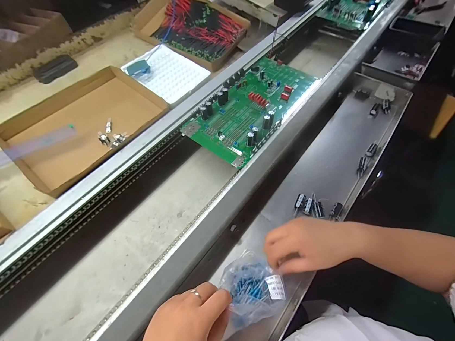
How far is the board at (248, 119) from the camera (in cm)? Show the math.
Edge pixels: (286, 65), (209, 150)
True span ~ 28.4 cm
Span in the image = sqrt((286 - 209)**2 + (150 - 65)**2) = 115 px
Focal length ~ 200 px
Depth = focal length * true span / span in the image = 200 * 28.4 / 115 = 49.4 cm
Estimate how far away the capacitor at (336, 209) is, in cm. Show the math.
Edge pixels: (339, 202), (331, 217)
True span ~ 3.4 cm
Span in the image = sqrt((339 - 331)**2 + (217 - 202)**2) = 17 px
Depth = focal length * true span / span in the image = 200 * 3.4 / 17 = 40.0 cm
